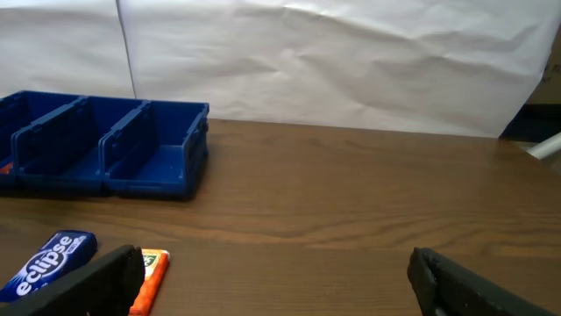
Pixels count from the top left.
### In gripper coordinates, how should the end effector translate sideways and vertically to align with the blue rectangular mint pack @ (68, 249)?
left: 201 mm, then down: 127 mm

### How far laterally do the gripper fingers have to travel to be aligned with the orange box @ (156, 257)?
left: 122 mm

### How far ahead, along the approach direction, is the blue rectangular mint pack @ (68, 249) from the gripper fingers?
120 mm

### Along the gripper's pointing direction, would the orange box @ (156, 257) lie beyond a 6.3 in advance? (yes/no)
no

